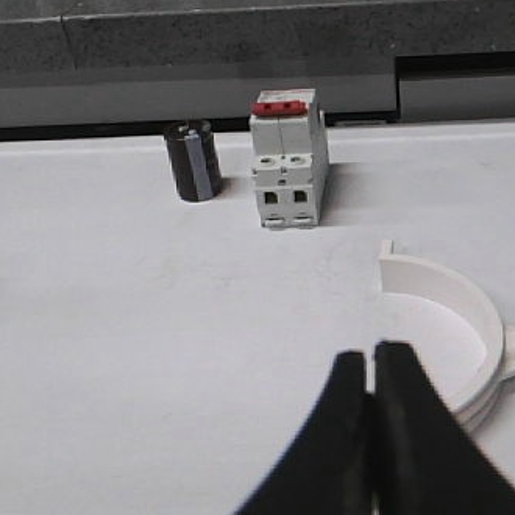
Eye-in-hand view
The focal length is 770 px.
(1) Sweeping your eyes across the image from right to left, which do you reach first, the dark cylinder at (189, 138) or the white breaker?
Solution: the white breaker
(2) Consider two statements: the dark cylinder at (189, 138) is to the right of the white breaker, and the dark cylinder at (189, 138) is to the left of the white breaker. Which statement fails, the first claim or the second claim?
Solution: the first claim
